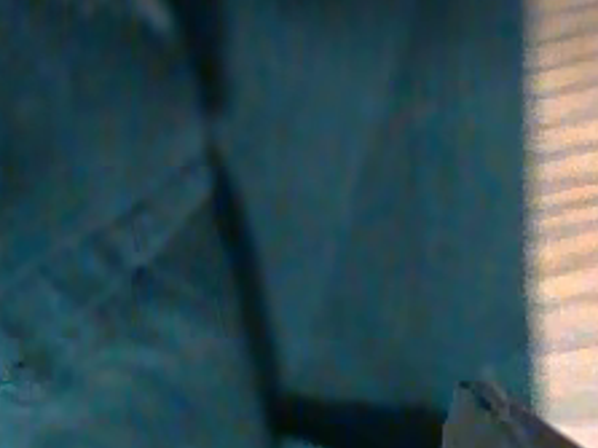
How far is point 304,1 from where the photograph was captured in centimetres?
15.3

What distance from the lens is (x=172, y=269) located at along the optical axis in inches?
6.55

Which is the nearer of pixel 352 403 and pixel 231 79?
pixel 231 79

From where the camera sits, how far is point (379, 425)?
0.596 feet

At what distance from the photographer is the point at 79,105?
154 mm

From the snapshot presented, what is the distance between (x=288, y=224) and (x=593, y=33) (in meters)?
0.063

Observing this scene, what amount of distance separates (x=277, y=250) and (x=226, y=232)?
0.010m

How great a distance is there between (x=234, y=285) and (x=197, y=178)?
2.2 centimetres

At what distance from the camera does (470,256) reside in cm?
17.2

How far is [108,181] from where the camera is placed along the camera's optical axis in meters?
0.160

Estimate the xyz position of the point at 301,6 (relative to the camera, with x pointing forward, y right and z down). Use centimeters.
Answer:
(15.3, 0.0, -3.8)

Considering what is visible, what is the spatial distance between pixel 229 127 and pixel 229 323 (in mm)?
38

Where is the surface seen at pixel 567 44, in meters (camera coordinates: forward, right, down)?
(0.161, 0.046, -0.032)

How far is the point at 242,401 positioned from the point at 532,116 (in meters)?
0.076

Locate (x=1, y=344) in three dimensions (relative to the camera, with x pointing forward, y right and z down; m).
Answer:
(0.166, -0.058, 0.024)

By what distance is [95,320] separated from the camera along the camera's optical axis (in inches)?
6.58

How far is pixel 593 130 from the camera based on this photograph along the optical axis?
167 mm

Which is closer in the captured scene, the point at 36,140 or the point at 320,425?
the point at 36,140

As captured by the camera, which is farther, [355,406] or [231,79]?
[355,406]

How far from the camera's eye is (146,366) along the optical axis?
0.559 feet

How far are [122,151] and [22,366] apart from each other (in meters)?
0.048
